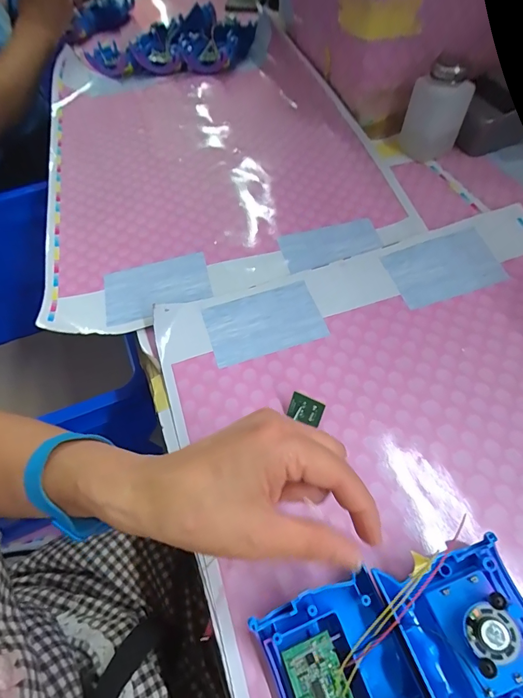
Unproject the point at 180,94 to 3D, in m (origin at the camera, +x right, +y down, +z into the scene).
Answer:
(-0.133, -0.416, 0.622)

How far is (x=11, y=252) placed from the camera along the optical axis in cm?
71.1

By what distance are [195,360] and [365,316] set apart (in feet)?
0.549

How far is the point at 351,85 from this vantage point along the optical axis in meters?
0.477

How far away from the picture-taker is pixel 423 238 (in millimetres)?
406

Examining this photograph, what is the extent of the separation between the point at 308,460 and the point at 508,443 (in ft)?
0.668

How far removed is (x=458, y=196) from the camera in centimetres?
44.6

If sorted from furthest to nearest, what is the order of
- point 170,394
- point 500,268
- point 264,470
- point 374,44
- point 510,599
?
point 374,44, point 500,268, point 170,394, point 510,599, point 264,470

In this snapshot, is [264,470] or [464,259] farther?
[464,259]

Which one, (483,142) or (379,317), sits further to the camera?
(483,142)

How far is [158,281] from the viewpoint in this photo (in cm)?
39.9

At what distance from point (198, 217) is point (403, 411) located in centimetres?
30.9

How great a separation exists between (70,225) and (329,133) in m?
0.358

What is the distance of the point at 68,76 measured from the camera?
0.602 metres

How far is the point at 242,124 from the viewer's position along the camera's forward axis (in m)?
0.560

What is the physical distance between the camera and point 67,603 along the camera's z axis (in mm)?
359

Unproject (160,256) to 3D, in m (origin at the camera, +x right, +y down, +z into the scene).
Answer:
(-0.111, -0.101, 0.416)

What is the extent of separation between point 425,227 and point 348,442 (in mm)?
256

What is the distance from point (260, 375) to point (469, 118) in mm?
404

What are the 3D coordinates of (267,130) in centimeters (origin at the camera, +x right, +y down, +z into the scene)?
(0.9, -30.4, 53.0)

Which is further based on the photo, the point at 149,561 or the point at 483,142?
the point at 483,142

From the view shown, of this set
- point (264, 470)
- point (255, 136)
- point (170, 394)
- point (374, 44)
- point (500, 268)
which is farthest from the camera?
point (255, 136)

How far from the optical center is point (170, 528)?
0.591 feet
